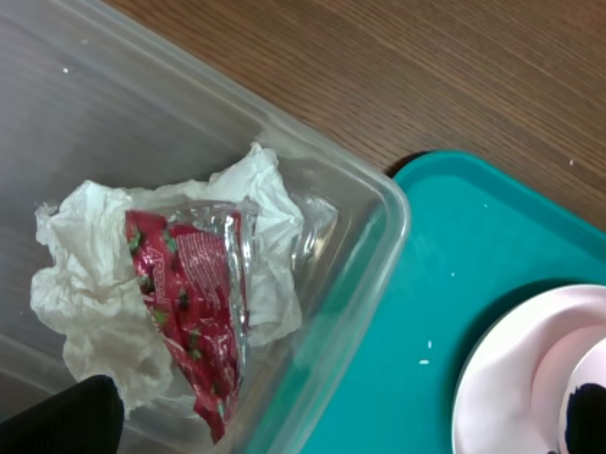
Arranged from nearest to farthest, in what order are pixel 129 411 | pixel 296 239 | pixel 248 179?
pixel 248 179, pixel 296 239, pixel 129 411

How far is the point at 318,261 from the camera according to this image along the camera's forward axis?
0.983 ft

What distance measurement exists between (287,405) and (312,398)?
0.314ft

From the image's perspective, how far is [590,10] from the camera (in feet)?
1.064

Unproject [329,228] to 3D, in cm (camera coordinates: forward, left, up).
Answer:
(30.0, -1.8, -0.1)

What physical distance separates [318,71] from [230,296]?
0.512 ft

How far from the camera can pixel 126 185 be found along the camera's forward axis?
0.968 ft

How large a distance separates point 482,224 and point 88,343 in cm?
25.5

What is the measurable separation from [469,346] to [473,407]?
4.2 cm

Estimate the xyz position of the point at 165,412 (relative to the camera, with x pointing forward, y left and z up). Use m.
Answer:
(0.299, 0.086, -0.117)

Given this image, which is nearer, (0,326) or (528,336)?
(0,326)

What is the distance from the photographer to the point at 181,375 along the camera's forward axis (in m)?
0.289

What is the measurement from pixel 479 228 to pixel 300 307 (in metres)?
0.135

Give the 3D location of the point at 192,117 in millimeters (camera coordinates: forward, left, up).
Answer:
(296, 67, 67)

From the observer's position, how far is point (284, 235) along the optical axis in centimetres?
27.0

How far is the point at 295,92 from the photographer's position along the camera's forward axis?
0.306m

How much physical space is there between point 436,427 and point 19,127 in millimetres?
326

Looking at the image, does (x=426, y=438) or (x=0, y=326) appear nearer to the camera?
(x=0, y=326)

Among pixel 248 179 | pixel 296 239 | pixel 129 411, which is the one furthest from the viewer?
pixel 129 411

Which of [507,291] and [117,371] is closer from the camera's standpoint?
[117,371]

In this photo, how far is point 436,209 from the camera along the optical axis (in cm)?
31.2

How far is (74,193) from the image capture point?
0.822ft

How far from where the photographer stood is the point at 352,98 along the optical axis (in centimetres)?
30.9
